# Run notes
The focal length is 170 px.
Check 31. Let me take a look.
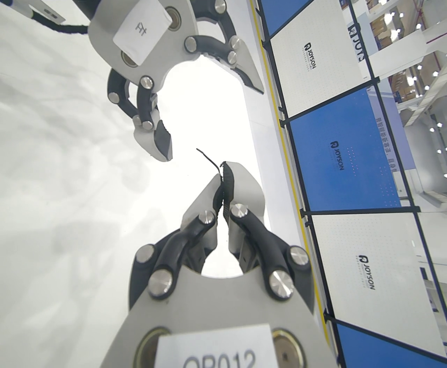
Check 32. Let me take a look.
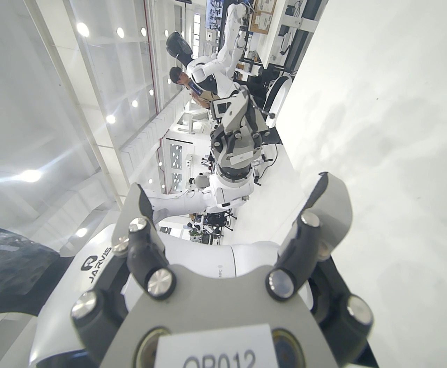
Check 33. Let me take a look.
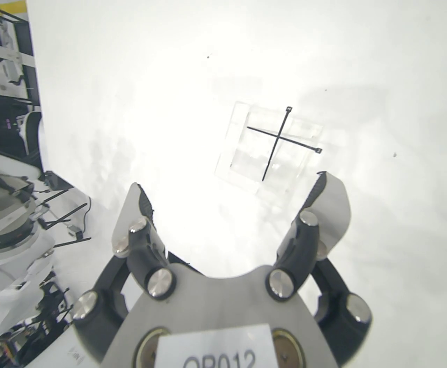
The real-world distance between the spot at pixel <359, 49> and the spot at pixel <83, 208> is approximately 289.0 cm.
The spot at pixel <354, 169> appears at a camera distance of 17.0 cm.
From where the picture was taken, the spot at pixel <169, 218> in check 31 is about 31.0 cm away.
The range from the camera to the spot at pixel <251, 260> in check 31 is 7.7 cm.
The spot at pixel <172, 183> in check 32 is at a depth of 610.7 cm.
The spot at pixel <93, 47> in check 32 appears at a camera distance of 319.5 cm.
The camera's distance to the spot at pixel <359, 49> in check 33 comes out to 14.9 cm.
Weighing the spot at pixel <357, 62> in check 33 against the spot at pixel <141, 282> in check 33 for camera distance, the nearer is the spot at pixel <141, 282> in check 33.
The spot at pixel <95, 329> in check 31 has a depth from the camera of 20.4 cm.
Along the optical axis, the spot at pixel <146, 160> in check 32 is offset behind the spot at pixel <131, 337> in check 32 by 503.5 cm.
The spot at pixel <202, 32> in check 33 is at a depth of 20.9 cm.
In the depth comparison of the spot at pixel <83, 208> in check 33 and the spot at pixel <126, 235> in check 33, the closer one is the spot at pixel <126, 235> in check 33.
